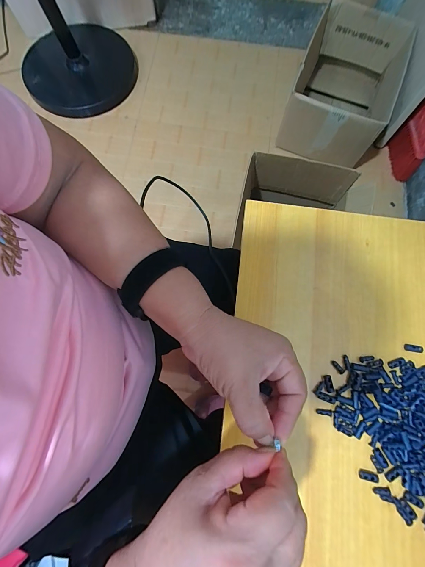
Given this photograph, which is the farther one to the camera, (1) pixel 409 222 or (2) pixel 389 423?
(1) pixel 409 222

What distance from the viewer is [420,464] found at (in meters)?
0.275

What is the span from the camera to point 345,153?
0.815 m

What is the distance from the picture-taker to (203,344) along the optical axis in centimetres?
20.6

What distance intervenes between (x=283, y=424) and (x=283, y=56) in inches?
49.96

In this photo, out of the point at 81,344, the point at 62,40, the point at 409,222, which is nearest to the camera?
the point at 81,344

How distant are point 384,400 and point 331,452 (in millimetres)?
82

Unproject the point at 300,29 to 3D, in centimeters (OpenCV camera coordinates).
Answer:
(35.1, -101.7, 104.0)

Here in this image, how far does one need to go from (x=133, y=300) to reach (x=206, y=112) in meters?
0.973

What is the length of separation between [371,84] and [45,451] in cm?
132.5

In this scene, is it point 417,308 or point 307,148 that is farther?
point 307,148

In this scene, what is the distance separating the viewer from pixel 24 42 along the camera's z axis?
104.0 centimetres

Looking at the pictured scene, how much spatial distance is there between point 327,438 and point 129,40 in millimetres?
1388

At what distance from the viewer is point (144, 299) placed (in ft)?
0.745

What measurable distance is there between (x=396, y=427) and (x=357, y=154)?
0.798 metres

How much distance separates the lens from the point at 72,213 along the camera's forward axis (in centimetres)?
22.2

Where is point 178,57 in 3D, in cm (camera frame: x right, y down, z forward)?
(-13.2, -86.4, 100.1)

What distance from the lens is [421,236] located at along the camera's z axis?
344 mm

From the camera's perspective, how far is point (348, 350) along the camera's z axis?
0.310 metres

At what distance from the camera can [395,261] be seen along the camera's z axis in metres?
0.338

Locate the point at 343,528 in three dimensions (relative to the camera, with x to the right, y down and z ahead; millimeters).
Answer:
(134, 248, 270)

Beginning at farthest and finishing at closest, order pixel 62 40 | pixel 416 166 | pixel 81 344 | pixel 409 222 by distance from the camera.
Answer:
1. pixel 62 40
2. pixel 416 166
3. pixel 409 222
4. pixel 81 344

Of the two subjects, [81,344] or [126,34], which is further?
[126,34]
